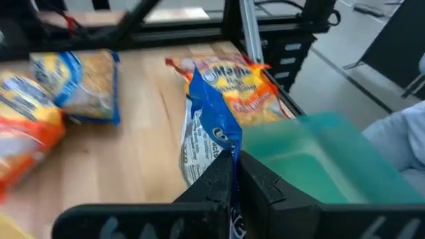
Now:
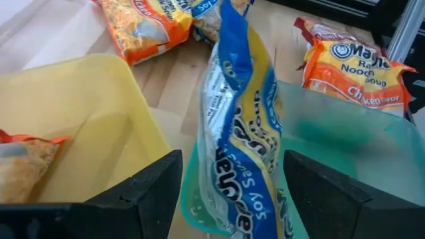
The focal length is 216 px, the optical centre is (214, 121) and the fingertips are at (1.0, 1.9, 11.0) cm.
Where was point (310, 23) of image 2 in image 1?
[177, 61]
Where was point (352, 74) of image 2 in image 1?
[228, 92]
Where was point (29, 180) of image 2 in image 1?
out of view
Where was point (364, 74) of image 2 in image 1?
[235, 88]
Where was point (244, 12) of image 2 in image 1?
[114, 75]
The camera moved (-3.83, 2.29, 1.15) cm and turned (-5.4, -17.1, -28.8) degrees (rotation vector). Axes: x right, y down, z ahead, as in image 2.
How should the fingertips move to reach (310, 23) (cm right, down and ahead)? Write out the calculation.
Same point in image 1: (177, 61)
Lens distortion: small
With the camera's turn undone = (177, 61) rotated by (5.4, 17.1, 28.8) degrees = (280, 43)
Disparity in x = 280 - 310 = -30 px
Pixels from centre = 280 - 214 = 66 px
Depth = (focal length * move right - pixels from centre * move ahead) / disparity = (216 * (-3.83) - 66 * 1.15) / (-30) = (-827.28 - 75.9) / (-30) = -903.18 / (-30) = 30.1 cm
Right of the camera ≈ 13.5 cm
Down from the camera ≈ -13.8 cm
Offset = (right, down, depth) - fingertips = (13.5, -13.8, 30.1) - (1.0, 1.9, 11.0) = (12.5, -15.7, 19.1) cm
Would closing now pinch that exact spot? no
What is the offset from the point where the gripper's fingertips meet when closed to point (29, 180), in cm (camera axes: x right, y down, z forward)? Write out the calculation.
Same point in image 1: out of view, so can't triangulate
Estimated depth ≈ 14.3 cm
Right of the camera ≈ -12.4 cm
Down from the camera ≈ 4.0 cm
Offset = (right, down, depth) - fingertips = (-12.4, 4.0, 14.3) - (1.0, 1.9, 11.0) = (-13.4, 2.1, 3.3) cm
Would closing now pinch that exact spot? no
